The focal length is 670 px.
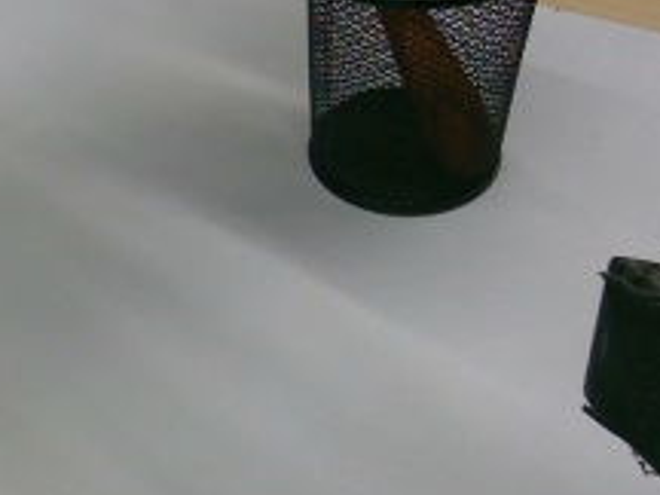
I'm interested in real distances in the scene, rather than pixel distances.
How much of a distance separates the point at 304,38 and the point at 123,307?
0.662ft

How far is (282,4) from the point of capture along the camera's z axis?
15.85 inches

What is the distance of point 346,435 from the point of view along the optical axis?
21.8cm

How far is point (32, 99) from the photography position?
13.45 inches

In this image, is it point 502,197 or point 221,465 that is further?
point 502,197

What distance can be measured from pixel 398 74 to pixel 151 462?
0.504 feet

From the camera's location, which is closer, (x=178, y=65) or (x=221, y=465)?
(x=221, y=465)

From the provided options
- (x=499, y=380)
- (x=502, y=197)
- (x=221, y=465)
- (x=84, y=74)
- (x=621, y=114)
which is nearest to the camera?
(x=221, y=465)

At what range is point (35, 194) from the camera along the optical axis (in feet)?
0.956

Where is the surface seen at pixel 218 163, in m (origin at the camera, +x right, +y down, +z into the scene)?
(-0.052, -0.039, 0.306)

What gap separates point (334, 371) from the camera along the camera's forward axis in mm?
234

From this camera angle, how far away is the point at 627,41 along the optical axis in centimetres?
36.7

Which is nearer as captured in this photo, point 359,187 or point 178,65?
point 359,187

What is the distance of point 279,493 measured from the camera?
0.669 ft

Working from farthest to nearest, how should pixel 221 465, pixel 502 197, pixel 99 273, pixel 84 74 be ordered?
pixel 84 74 → pixel 502 197 → pixel 99 273 → pixel 221 465

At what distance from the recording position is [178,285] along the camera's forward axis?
256mm

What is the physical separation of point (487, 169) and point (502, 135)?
1.5cm

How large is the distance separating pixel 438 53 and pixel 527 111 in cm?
11.6

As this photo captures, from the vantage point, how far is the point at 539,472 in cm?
21.3

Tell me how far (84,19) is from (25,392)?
268 millimetres

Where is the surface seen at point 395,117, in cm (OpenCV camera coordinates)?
(2.3, -4.7, 24.9)

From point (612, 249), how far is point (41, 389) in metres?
0.218

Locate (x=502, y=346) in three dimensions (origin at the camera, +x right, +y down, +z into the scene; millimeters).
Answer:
(57, 34, 242)
